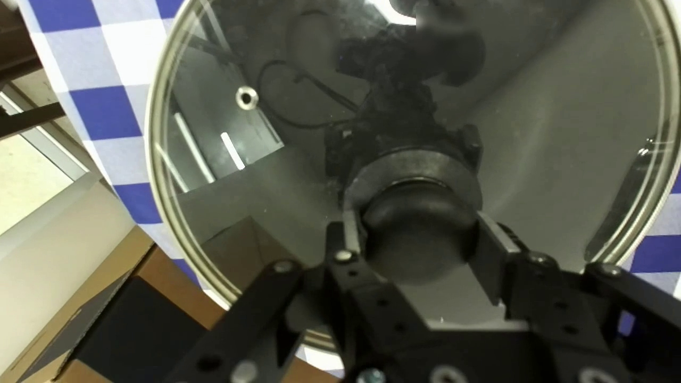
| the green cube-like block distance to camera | Not in this picture. |
| pixel of the knob | (420, 233) |
